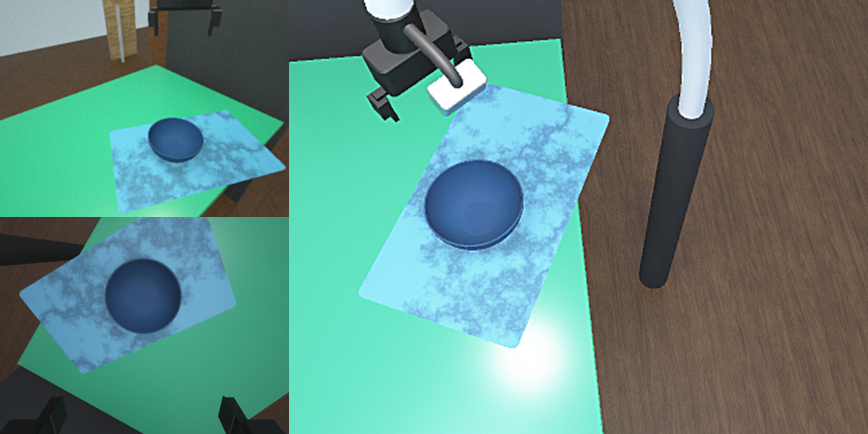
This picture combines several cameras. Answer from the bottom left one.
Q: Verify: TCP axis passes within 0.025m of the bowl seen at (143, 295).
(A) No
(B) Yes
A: (B)
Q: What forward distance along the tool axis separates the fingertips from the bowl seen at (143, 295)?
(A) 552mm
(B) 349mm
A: (B)
